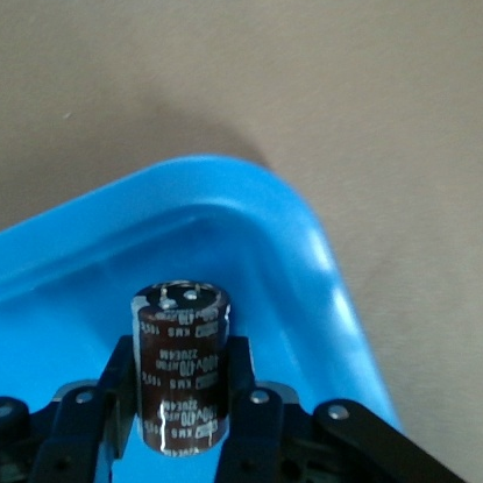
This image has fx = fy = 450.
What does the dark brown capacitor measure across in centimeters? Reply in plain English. About 2.7 cm.
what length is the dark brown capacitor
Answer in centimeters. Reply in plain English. That's around 5.2 cm.
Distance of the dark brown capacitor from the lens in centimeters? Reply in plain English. About 12.8 cm.
